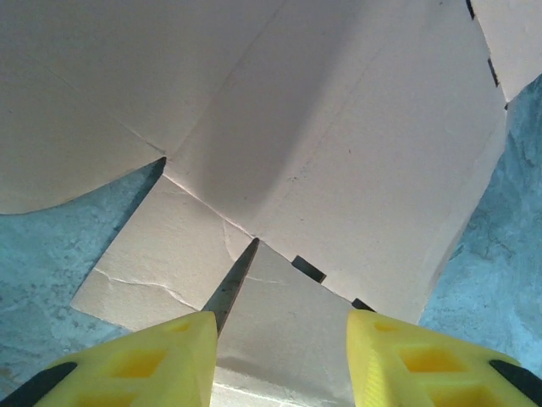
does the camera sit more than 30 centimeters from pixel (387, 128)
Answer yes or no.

no

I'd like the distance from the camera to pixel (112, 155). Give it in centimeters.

9.1 centimeters

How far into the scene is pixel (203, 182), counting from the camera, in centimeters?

10.8 centimeters

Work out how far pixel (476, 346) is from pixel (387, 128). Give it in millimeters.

107 millimeters

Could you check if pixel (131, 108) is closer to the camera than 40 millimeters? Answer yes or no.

no

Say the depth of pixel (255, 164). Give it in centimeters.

11.7 centimeters

